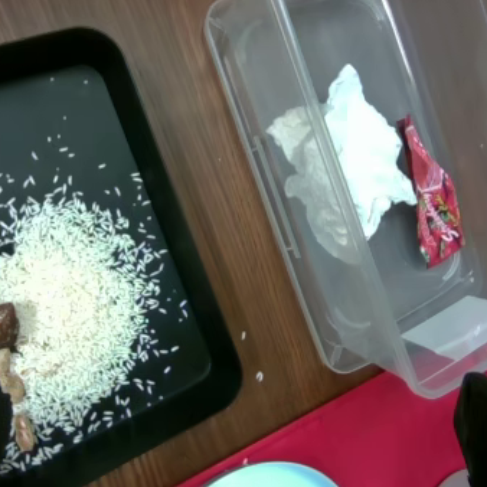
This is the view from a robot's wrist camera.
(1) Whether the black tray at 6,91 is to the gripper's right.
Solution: Nope.
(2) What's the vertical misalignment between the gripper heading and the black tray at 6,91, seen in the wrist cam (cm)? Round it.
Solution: up by 2
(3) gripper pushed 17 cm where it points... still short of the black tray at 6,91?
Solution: Yep.
